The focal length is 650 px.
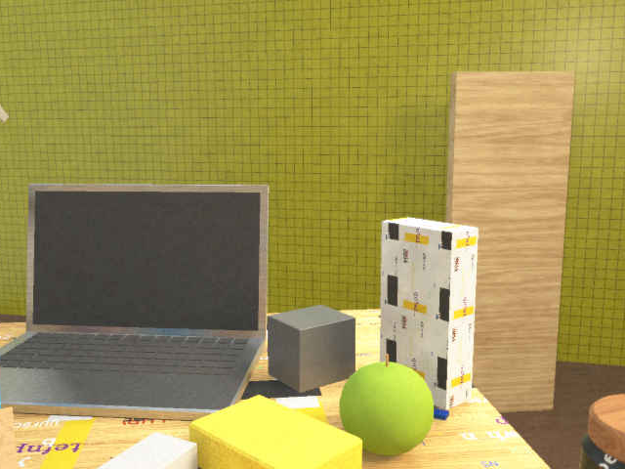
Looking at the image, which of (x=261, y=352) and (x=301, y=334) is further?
(x=261, y=352)

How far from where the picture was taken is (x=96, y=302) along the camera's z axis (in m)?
0.789

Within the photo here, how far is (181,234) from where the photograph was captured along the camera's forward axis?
2.561ft

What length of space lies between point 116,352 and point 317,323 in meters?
0.240

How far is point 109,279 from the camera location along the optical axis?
0.788 m

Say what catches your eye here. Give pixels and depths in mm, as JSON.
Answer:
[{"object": "laptop", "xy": [140, 301], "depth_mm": 784}, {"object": "box", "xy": [430, 303], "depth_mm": 604}, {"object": "block", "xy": [311, 347], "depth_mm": 643}]

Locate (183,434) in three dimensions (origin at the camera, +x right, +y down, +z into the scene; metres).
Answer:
(-0.112, 0.173, 0.559)

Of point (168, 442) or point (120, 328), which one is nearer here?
point (168, 442)

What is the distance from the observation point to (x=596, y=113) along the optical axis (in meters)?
2.693

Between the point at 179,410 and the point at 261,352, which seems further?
the point at 261,352

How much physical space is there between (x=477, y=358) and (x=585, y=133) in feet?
3.609

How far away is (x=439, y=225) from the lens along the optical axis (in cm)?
61.4

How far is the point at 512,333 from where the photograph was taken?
2.326 meters

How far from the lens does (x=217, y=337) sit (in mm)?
774

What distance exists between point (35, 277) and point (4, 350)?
103 mm

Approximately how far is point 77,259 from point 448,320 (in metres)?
0.463

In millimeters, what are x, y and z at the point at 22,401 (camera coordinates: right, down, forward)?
(-269, 155, 597)

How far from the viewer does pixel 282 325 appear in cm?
65.6
